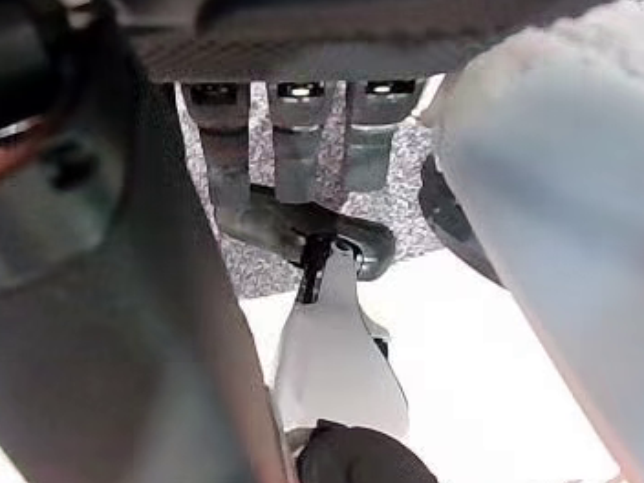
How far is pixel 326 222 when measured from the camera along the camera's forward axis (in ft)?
2.260

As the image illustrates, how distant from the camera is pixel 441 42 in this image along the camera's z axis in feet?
0.231

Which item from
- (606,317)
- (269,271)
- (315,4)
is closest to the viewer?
(315,4)

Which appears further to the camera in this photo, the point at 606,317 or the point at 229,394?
the point at 606,317

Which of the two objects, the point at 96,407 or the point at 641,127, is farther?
the point at 641,127

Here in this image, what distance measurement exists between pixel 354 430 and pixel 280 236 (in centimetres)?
36.4

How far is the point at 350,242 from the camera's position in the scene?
688 mm

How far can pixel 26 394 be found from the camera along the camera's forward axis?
0.211 ft

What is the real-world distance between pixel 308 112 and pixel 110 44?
0.276 ft

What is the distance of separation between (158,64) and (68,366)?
0.043m

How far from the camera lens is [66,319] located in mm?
61

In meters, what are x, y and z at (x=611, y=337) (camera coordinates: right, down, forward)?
(0.058, 0.020, 0.123)

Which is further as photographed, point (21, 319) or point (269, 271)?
point (269, 271)

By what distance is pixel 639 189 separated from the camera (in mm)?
136

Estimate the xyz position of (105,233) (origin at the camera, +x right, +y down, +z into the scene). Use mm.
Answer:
(-24, -1, 59)

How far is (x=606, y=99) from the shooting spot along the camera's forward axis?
0.150m

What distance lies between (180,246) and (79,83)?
0.024m

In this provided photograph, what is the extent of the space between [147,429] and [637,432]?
0.092m

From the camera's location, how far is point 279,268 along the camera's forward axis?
2.445 feet

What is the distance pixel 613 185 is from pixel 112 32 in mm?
121

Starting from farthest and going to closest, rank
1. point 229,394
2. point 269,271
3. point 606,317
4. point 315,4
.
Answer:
point 269,271 → point 606,317 → point 229,394 → point 315,4

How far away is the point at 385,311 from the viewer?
2.588 feet

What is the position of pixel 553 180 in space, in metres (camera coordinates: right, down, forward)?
(0.057, -0.016, 0.147)
